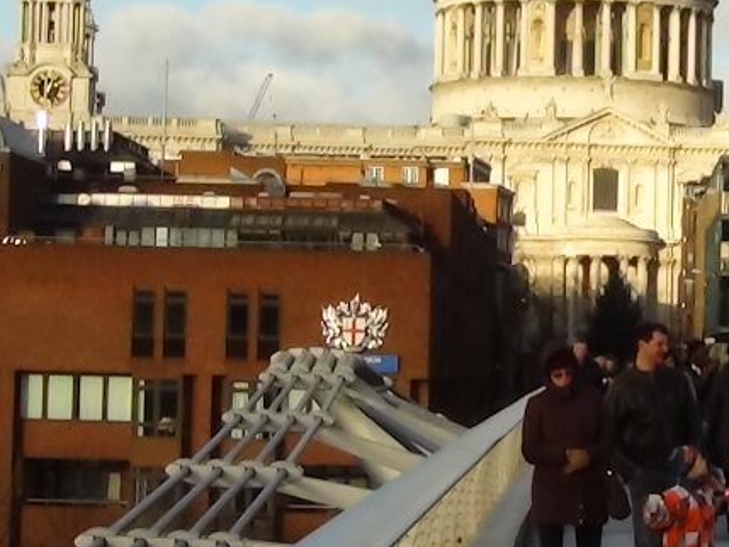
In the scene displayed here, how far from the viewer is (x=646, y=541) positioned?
14.6 meters

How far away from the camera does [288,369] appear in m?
32.3

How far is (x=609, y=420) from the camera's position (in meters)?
14.0

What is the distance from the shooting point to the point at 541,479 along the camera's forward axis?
13.9m

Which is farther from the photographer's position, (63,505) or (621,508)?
(63,505)

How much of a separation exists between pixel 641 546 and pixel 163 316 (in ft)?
173

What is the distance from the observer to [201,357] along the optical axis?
66.9 meters

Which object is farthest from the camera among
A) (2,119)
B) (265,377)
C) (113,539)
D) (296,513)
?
(2,119)

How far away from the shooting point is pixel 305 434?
79.7ft

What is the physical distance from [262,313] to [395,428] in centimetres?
3913

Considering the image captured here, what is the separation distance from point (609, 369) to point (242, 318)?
43.9 m

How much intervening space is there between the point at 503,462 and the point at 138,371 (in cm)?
4136

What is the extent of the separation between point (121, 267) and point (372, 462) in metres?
43.4

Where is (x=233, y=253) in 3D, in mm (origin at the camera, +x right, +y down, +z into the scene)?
(-3285, -493, 68212)

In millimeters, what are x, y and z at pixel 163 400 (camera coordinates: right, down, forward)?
(-4900, 3098, 66526)

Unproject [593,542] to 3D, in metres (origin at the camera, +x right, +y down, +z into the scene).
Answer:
(1.19, 1.40, 13.98)

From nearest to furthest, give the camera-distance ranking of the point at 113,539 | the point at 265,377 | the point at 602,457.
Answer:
the point at 602,457 < the point at 113,539 < the point at 265,377

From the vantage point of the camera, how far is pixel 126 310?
6686 centimetres

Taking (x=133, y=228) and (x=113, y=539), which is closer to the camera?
(x=113, y=539)

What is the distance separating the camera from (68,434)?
66.7 m

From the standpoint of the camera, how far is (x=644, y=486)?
14.4 m

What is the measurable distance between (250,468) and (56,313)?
45228 mm

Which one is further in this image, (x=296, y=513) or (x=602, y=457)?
(x=296, y=513)
